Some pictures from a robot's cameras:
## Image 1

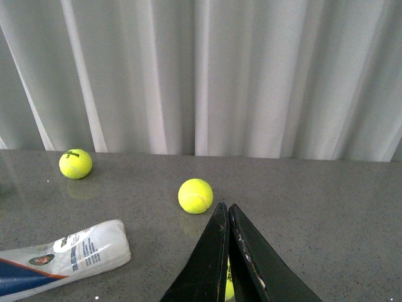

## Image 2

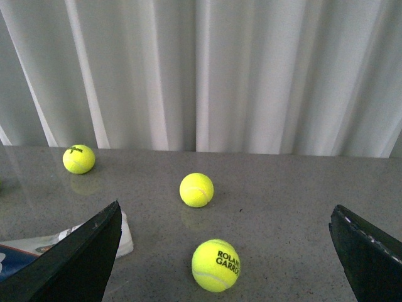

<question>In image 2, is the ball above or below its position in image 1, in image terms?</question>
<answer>Below</answer>
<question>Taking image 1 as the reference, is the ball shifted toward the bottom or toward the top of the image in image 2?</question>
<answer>Toward the bottom</answer>
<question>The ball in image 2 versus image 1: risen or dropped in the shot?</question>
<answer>Dropped</answer>
